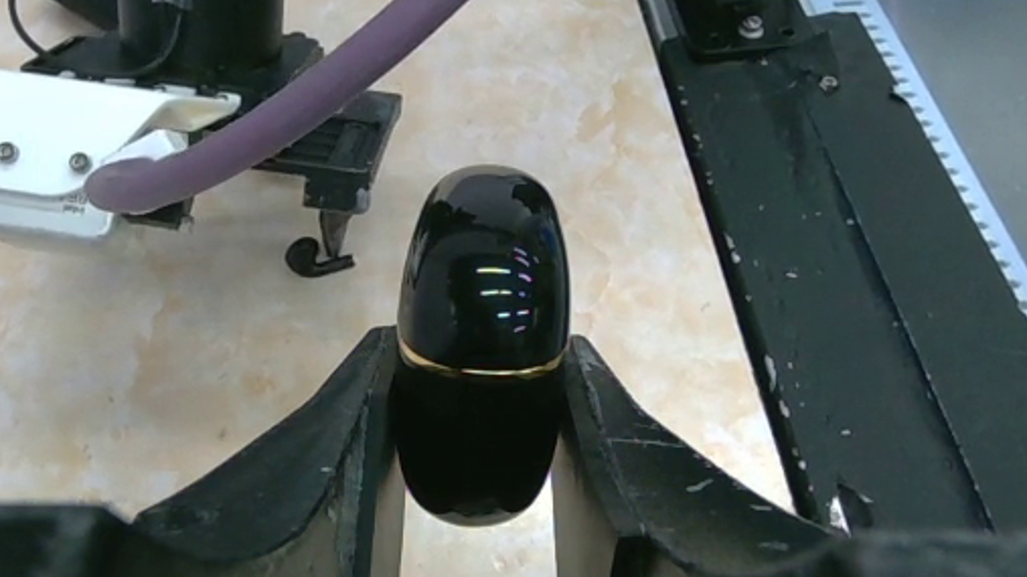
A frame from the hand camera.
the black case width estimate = 2.2cm
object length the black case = 5.1cm
